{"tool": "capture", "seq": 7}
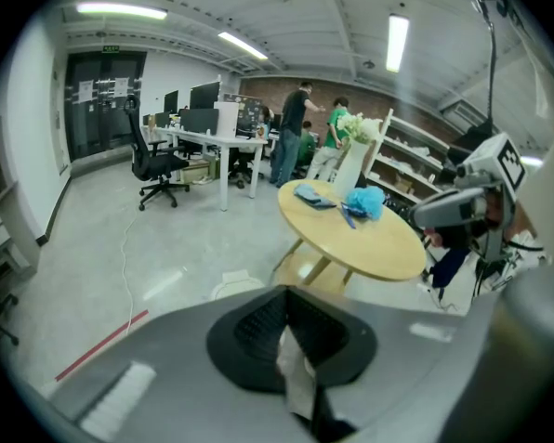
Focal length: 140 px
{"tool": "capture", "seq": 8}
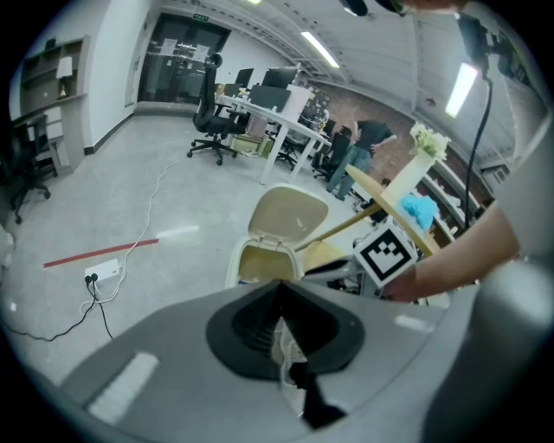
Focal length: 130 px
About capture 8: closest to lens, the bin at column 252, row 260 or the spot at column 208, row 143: the bin at column 252, row 260
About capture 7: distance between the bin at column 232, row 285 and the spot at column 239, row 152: 7 feet
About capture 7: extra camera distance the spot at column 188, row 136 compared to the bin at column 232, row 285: 3 feet
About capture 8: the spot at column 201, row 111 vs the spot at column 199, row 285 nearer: the spot at column 199, row 285
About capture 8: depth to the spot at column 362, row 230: 6 feet
